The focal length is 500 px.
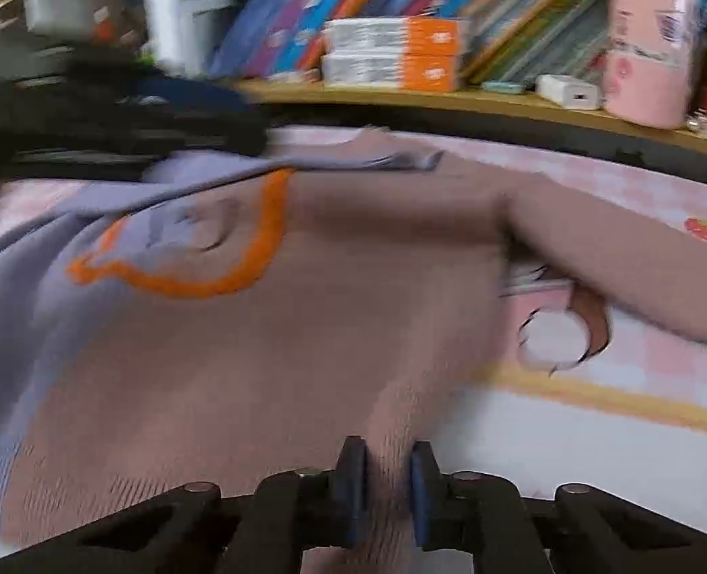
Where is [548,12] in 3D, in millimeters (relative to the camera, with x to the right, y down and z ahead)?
(199, -297, 448)

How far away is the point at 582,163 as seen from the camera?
0.41 metres

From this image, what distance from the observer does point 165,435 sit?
16.1cm

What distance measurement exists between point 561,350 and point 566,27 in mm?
408

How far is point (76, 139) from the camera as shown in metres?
0.14

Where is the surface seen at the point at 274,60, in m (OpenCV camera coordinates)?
(-0.107, -0.300, 0.613)

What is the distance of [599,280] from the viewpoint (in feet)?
0.79

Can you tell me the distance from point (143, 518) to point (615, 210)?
0.29m

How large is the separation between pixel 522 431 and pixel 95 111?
0.642ft

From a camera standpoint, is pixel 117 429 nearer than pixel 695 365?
Yes

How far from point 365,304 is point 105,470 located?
0.12 metres

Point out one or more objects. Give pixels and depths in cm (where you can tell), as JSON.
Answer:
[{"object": "mauve sweater", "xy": [333, 263]}, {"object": "pink checked desk mat", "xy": [670, 478], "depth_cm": 14.6}, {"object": "small white box", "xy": [569, 92], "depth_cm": 42.9}, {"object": "pink cup", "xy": [650, 42], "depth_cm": 35.4}]

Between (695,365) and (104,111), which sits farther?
(695,365)

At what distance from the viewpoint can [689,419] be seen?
0.17 m

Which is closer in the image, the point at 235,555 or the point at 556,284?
the point at 235,555

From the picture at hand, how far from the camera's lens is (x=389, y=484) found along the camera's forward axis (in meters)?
0.13

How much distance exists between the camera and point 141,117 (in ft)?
0.55

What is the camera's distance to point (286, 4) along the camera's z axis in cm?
56.9
